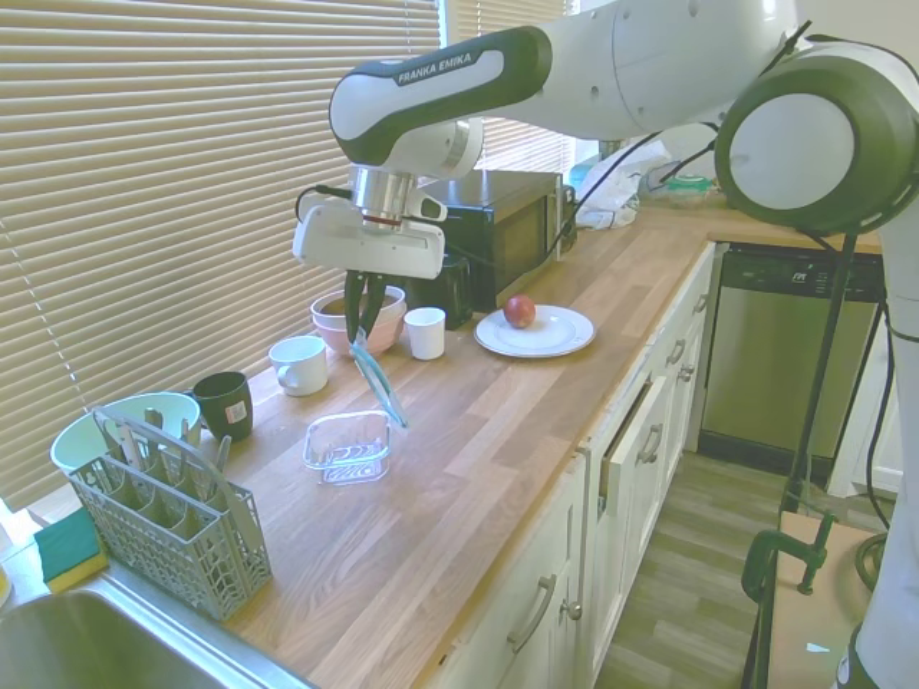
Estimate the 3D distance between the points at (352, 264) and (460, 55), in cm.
31.0
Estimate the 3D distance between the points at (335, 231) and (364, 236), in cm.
3.8
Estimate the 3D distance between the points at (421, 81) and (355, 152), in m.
0.105
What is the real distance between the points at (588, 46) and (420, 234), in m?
0.357
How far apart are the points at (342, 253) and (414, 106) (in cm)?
24.3
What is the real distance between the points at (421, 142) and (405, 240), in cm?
18.0
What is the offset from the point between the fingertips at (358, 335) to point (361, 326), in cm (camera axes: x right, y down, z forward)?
0.4, -1.2, 0.1
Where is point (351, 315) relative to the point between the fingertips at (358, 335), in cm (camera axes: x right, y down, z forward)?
-0.7, -2.7, -1.5
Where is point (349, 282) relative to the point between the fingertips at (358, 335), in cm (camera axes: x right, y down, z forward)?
-0.6, -7.0, -2.8
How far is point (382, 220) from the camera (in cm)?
71.1
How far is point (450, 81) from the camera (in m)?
0.497
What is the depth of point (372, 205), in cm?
69.3
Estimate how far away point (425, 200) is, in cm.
72.9
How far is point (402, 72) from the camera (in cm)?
52.5
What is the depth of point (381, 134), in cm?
55.0
